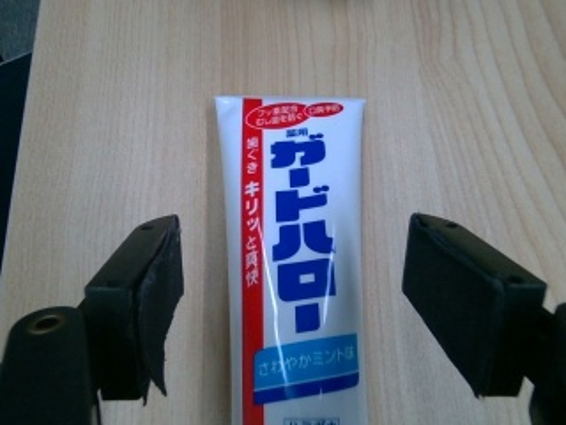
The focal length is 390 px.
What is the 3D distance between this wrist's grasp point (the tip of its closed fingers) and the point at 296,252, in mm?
13

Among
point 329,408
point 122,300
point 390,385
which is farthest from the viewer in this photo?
point 390,385

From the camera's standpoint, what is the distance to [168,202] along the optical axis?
152 millimetres

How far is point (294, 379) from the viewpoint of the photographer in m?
0.12

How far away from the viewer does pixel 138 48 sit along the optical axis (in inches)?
6.67

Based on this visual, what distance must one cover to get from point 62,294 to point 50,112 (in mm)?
78

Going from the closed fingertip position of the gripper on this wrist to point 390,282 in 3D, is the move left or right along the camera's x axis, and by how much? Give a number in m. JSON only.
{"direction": "right", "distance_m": 0.039}

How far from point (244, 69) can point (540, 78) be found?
0.453ft

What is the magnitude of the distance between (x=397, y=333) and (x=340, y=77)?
0.11 metres

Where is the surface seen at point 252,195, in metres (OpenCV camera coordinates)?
(-0.011, -0.006, 0.131)

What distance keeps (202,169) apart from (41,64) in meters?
0.09

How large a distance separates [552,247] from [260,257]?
0.12m

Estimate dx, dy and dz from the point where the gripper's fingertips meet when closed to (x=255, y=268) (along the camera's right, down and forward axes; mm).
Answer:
(-11, 9, 11)

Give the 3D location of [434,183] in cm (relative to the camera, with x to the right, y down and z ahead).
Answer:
(6.3, -1.2, 16.5)

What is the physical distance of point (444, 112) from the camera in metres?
0.18

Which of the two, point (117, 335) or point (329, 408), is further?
point (329, 408)

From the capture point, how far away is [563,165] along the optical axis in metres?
0.17

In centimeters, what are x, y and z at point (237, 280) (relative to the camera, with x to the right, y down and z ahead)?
(-1.5, 2.2, 12.5)

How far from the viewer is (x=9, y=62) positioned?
227 mm

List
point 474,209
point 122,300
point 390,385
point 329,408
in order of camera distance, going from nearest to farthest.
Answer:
point 122,300 → point 329,408 → point 390,385 → point 474,209

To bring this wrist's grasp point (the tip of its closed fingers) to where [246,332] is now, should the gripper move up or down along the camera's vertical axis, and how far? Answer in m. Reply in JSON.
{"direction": "down", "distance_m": 0.029}

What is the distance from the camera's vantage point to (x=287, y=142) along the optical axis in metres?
0.14

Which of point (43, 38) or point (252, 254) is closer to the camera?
point (252, 254)

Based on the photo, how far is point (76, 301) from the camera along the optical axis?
0.451ft

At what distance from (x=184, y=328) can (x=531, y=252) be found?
0.466 feet

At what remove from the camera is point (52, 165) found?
15.1cm

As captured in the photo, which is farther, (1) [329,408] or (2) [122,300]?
(1) [329,408]
